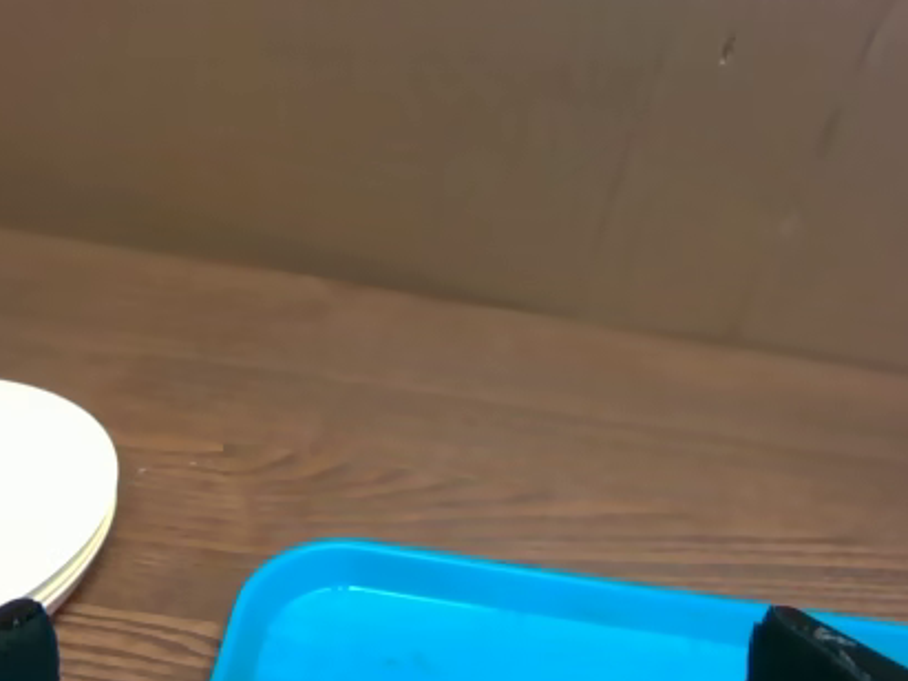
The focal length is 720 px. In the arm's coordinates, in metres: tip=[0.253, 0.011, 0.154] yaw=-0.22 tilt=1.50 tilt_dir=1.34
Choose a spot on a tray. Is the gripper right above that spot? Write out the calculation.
Tray: pixel (427, 666)
Where the gripper would land: below the image
Offset right in the image: about 0.039 m
Offset up in the image: about 0.125 m
Image right, in the arm's axes = (cos(yaw), sin(yaw)) = (cos(-0.22), sin(-0.22)) = (0.976, -0.218)
Image up, in the arm's axes = (-sin(yaw), cos(yaw)) = (0.218, 0.976)
Move = offset right * image right + offset up * image up = 0.039 * (0.976, -0.218) + 0.125 * (0.218, 0.976) = (0.065, 0.113) m
New position = tip + move = (0.253, 0.011) + (0.065, 0.113) = (0.318, 0.124) m
Length of the move = sqrt(0.065^2 + 0.113^2) = 0.130 m
Lined up (within 0.02 m)? 0.130 >= 0.02, so no
